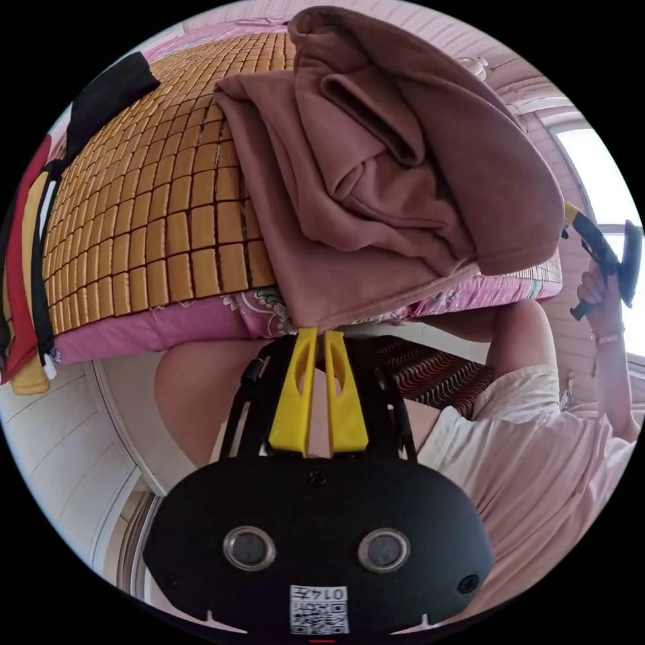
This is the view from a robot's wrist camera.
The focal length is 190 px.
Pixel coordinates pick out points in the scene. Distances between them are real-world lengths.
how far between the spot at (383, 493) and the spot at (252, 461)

4.1 centimetres

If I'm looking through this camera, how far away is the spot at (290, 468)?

4.7 centimetres

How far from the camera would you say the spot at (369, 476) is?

4.5 centimetres

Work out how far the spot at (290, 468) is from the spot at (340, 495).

1.7 centimetres

